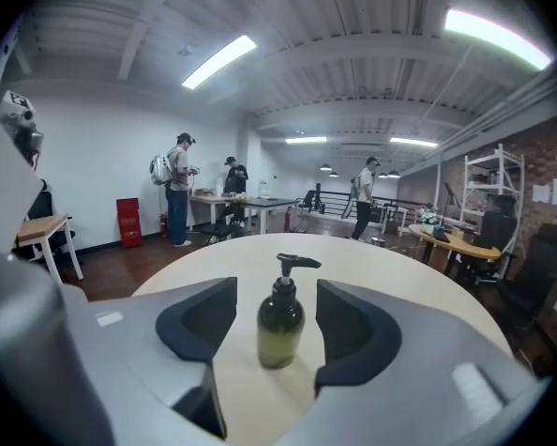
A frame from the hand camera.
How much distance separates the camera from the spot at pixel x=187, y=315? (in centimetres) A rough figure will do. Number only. 5
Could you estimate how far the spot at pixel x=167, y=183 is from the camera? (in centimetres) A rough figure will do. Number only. 150
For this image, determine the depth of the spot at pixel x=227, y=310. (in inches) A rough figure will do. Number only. 3
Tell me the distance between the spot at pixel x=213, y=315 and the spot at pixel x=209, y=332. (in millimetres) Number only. 10
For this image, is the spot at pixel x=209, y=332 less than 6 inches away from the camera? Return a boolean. true
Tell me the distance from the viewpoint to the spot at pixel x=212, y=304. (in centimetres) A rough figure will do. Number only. 7
